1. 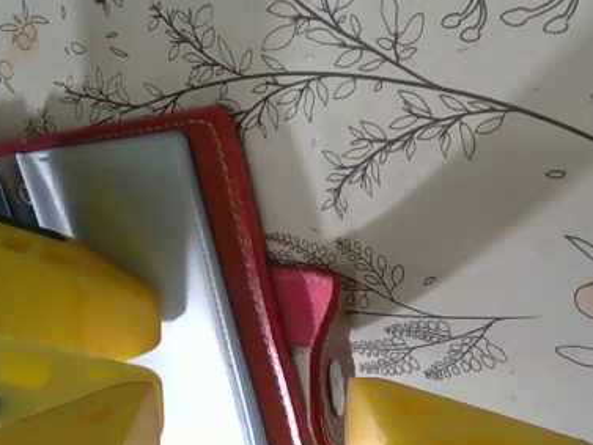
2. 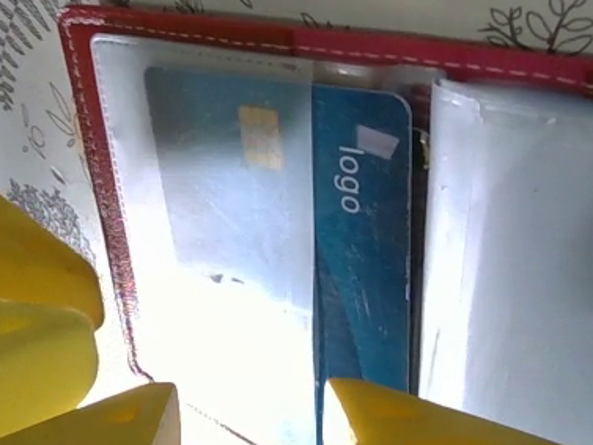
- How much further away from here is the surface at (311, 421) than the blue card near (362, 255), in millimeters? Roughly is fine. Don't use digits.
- Thirty-five millimetres
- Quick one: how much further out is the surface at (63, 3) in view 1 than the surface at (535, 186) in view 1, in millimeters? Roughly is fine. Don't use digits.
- Thirty-three millimetres
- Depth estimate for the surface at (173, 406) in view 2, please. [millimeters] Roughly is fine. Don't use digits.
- Eighty-six millimetres
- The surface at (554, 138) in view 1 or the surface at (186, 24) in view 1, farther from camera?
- The surface at (186, 24) in view 1
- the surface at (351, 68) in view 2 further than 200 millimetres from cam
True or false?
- False
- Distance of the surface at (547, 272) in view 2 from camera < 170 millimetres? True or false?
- True
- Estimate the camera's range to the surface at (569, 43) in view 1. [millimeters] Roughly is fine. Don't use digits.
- One hundred five millimetres
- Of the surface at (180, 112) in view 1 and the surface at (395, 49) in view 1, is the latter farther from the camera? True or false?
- False
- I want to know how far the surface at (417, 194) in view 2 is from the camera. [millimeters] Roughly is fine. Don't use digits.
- Ninety-eight millimetres
